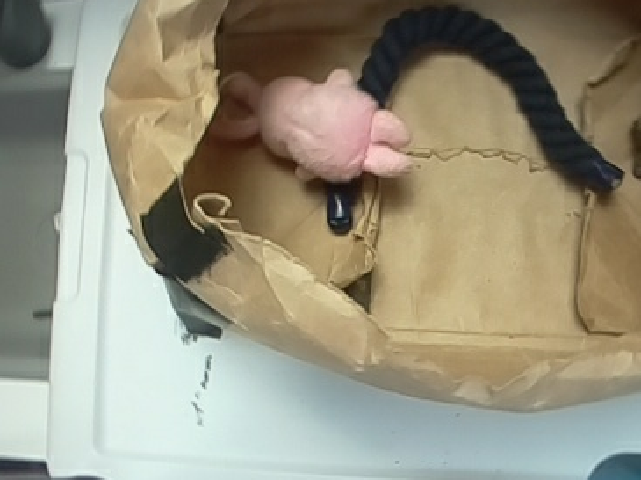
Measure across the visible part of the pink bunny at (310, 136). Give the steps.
Real span ≈ 4.4 cm
Opposite edges: (310, 81), (310, 178)
Span in the image = 178 - 81 = 97 px
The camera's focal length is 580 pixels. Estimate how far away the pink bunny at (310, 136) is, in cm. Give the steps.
Depth = focal length * real span / span in the image = 580 * 4.4 / 97 = 26.3 cm
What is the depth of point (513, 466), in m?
0.279
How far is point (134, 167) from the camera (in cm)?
19.0
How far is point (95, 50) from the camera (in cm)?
32.1
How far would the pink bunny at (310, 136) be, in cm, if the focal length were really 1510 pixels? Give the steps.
Depth = focal length * real span / span in the image = 1510 * 4.4 / 97 = 68.5 cm
